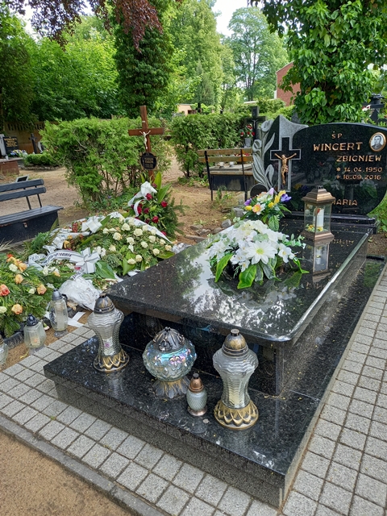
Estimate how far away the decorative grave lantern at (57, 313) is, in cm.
249.0
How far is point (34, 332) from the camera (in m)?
2.31
